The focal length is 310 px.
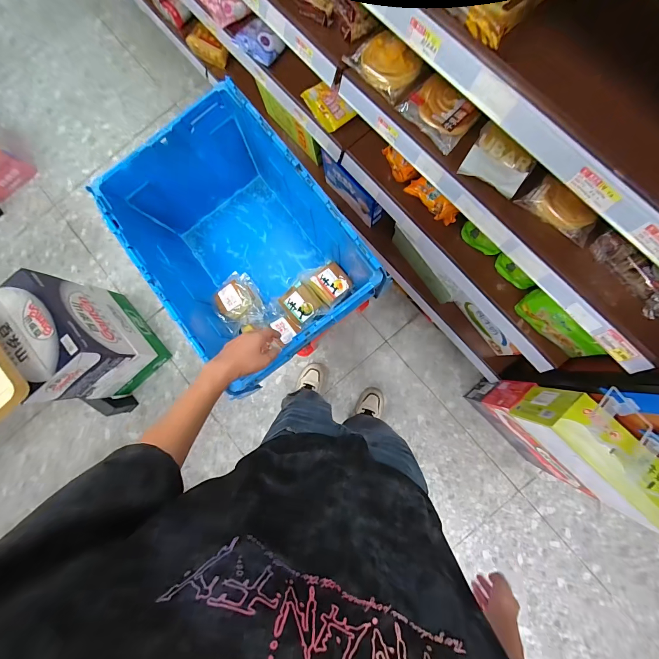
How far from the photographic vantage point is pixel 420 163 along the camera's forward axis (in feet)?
2.288

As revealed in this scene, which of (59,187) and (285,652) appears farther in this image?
(59,187)

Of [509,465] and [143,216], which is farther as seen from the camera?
[509,465]

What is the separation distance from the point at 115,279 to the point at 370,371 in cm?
131.9

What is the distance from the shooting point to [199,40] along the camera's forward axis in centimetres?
141.4

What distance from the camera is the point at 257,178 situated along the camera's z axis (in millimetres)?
1007

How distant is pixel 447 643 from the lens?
227 millimetres

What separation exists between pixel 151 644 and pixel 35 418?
6.038ft

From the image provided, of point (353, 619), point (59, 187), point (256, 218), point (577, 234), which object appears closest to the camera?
point (353, 619)

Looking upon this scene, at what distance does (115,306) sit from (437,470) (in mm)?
1534

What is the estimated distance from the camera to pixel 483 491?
1.296 meters

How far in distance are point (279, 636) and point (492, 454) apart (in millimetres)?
1371

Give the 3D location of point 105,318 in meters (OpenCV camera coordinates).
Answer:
(-0.886, -0.043, 1.234)

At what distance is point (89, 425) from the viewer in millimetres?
1449

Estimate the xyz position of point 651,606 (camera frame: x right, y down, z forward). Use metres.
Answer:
(1.250, 1.074, 1.211)

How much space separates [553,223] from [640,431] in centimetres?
45.2

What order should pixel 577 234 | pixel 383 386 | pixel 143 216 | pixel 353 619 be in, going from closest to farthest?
pixel 353 619
pixel 577 234
pixel 143 216
pixel 383 386

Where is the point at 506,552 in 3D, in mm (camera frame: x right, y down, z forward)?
(722, 906, 1269)

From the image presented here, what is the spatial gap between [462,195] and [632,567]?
5.320ft

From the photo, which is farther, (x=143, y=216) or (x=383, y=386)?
(x=383, y=386)

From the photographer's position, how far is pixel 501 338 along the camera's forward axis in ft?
3.438

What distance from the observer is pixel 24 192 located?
168.0 centimetres

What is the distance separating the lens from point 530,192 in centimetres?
61.8
